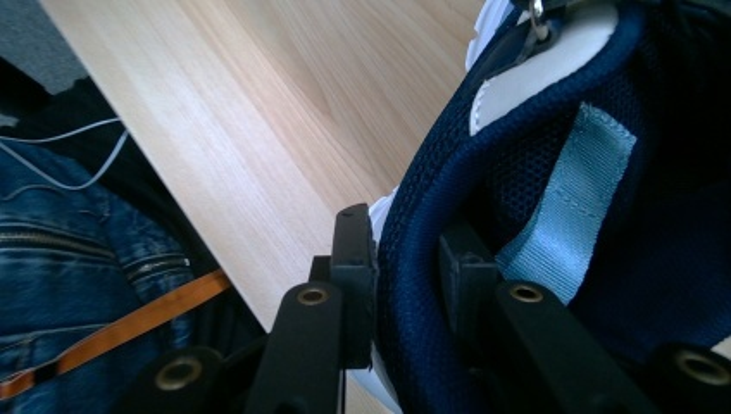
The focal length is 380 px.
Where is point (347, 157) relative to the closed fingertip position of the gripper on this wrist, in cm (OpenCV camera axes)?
(-2.1, -4.0, 14.5)

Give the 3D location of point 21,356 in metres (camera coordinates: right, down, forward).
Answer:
(-0.193, 0.084, 0.210)

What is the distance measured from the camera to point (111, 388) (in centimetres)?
25.0

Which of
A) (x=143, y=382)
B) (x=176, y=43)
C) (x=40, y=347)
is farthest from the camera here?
(x=176, y=43)

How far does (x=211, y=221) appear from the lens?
10.23 inches

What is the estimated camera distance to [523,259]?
94mm

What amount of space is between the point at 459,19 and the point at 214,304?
0.309 m

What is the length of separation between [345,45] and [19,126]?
352mm

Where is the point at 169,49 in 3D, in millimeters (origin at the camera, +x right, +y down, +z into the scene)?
(-143, -115, 273)

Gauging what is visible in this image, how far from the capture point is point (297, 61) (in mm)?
265

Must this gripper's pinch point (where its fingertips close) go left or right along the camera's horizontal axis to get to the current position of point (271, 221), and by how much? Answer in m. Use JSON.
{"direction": "left", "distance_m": 0.073}

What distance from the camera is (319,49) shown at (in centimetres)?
26.5

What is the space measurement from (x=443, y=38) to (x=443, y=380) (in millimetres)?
244

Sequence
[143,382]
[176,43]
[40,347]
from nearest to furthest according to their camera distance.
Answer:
1. [143,382]
2. [40,347]
3. [176,43]

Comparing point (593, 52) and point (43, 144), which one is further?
point (43, 144)

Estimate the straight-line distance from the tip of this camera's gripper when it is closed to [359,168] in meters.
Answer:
0.148

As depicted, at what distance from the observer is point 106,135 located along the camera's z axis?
1.180 feet

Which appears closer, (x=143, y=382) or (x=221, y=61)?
(x=143, y=382)

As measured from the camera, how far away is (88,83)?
39.0 centimetres

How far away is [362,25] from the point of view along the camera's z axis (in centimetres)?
26.4

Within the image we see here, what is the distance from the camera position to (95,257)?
0.268m

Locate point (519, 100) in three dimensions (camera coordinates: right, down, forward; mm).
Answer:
(33, -23, 80)

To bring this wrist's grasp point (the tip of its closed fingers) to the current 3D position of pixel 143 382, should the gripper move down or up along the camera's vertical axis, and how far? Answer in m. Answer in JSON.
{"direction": "down", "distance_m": 0.019}

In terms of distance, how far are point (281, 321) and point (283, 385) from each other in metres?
0.014

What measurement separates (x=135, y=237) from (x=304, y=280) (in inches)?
6.66

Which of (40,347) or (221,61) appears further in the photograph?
(221,61)

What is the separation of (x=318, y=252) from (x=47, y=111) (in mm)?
348
